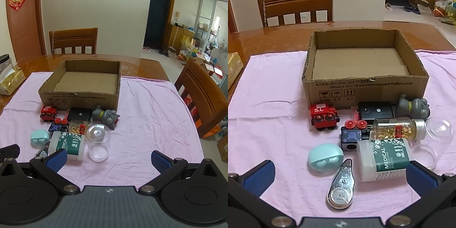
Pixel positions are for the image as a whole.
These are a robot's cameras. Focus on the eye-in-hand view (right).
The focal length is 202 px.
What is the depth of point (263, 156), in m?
0.341
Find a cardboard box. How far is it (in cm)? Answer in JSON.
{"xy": [365, 92], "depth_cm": 38.8}
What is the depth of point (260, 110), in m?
0.418
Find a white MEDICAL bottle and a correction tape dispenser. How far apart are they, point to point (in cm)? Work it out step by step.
White MEDICAL bottle: at (384, 158), depth ≈ 29.2 cm
Correction tape dispenser: at (340, 189), depth ≈ 29.4 cm
Gap across the image ≈ 8.1 cm
Depth gap = 29.4 - 29.2 = 0.2 cm
Distance = sqrt(gap across the image^2 + depth gap^2) = sqrt(8.1^2 + 0.2^2) = 8.1 cm
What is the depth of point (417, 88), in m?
0.386
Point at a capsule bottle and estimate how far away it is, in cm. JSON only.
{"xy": [398, 128], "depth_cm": 33.0}
